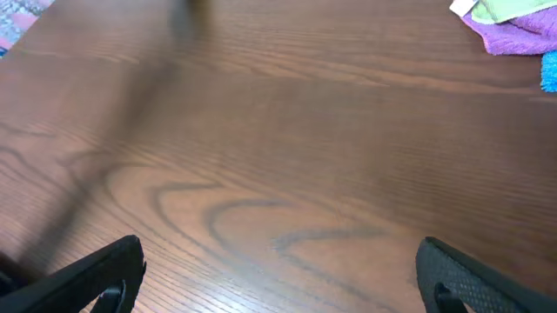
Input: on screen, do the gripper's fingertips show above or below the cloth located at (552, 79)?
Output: below
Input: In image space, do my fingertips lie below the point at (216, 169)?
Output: yes
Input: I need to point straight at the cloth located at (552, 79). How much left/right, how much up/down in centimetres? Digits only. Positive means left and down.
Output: -28.1, -2.3
